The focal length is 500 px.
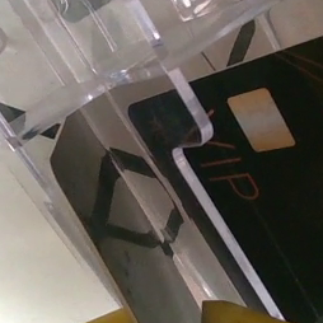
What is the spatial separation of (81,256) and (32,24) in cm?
5.7

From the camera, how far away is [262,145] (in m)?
0.084

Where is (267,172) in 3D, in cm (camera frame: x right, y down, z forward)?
(1.8, 0.2, 8.7)

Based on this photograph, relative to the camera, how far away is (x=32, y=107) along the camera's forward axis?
0.115 metres

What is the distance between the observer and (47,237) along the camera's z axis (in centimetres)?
12.3

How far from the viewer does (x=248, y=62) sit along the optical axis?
7.6cm

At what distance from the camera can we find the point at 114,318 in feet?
0.273

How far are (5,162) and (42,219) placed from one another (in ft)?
0.054

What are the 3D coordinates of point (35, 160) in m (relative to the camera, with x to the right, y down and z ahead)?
(-0.030, 0.000, 0.119)

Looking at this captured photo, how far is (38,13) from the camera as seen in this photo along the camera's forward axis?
11.2 centimetres

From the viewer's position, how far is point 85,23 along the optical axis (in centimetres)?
11.3

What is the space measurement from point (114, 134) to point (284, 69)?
4.1 centimetres

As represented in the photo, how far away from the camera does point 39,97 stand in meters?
0.115

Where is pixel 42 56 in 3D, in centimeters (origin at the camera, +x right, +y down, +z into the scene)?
(-2.7, -2.4, 11.3)

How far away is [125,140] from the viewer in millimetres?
102

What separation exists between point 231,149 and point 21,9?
0.058m
